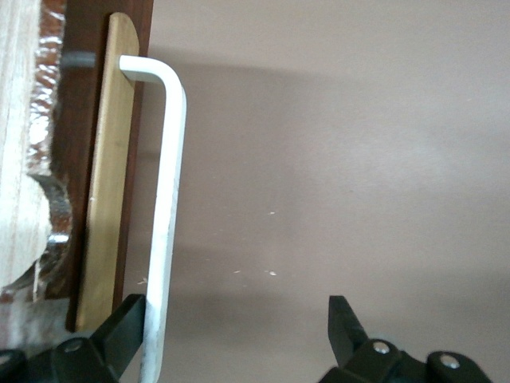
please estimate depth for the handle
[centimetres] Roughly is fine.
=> approximately 15 centimetres
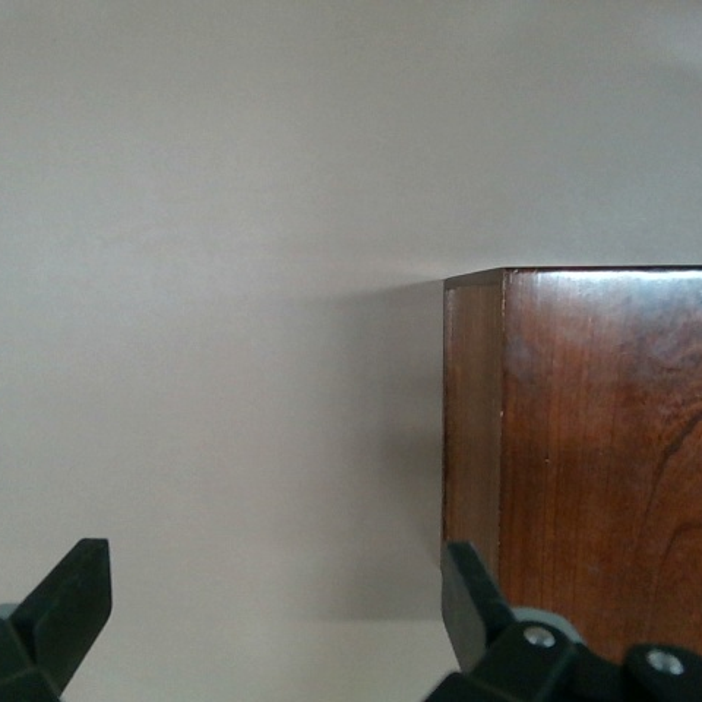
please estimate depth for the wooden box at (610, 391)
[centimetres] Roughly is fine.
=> approximately 44 centimetres
